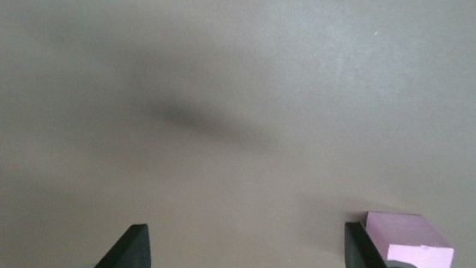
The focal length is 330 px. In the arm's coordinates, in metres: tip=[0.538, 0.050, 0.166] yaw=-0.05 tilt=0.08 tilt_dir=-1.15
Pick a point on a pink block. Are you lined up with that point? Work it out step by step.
Pink block: pixel (406, 238)
Spot straight below the gripper: (251, 135)
Error right in the picture ≈ 0.144 m
Error up in the picture ≈ -0.091 m
Picture right, in the arm's axes = (cos(yaw), sin(yaw)) = (cos(-0.05), sin(-0.05)) = (0.999, -0.050)
Picture up, in the arm's axes = (-sin(yaw), cos(yaw)) = (0.050, 0.999)
Move = error right × picture right + error up × picture up = 0.144 × (0.999, -0.050) + (-0.091) × (0.050, 0.999) = (0.139, -0.098) m
New position = tip + move = (0.538, 0.050) + (0.139, -0.098) = (0.677, -0.048) m
Distance to move = √(0.139² + (-0.098)²) = 0.170 m
Lined up (within 0.02 m)? 0.170 ≥ 0.02, so no
